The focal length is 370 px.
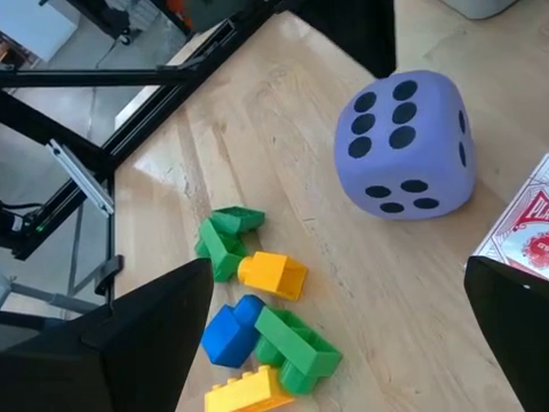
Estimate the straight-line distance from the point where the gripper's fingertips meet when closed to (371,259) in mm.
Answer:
189

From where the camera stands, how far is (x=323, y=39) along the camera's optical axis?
467 mm

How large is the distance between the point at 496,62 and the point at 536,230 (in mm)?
163

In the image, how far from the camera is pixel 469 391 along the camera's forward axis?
20.6 centimetres

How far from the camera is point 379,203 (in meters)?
0.251

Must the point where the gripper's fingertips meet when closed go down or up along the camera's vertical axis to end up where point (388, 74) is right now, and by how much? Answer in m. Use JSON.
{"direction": "up", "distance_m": 0.103}

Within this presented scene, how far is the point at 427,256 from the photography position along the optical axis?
0.847 feet

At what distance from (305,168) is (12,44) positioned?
5298 millimetres

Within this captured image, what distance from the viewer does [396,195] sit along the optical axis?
237 millimetres

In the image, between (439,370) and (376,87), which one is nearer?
(439,370)

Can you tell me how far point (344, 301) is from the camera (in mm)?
285

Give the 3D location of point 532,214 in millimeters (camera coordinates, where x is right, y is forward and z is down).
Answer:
(156, 210, 5)

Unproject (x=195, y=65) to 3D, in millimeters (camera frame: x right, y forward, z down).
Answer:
(-129, 614, -229)

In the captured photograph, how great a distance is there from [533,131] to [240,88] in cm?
39.1

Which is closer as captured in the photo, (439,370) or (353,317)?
(439,370)

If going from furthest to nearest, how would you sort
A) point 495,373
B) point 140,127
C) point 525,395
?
point 140,127 → point 495,373 → point 525,395

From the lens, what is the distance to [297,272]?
0.311 metres

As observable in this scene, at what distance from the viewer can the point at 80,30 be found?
4.578 meters

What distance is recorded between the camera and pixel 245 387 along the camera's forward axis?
10.57 inches

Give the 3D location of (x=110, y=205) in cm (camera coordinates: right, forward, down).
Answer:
(-26.6, 62.2, -0.1)

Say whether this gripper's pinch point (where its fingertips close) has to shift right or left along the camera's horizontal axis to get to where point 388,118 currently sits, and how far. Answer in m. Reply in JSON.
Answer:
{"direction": "right", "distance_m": 0.054}

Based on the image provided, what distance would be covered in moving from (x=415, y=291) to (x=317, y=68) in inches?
11.93

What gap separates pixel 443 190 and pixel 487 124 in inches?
3.76

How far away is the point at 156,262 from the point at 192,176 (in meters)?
0.123

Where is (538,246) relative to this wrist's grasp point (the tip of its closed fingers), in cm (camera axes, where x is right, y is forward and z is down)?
(13.3, 9.3, 0.4)

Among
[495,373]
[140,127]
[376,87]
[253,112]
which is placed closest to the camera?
[495,373]
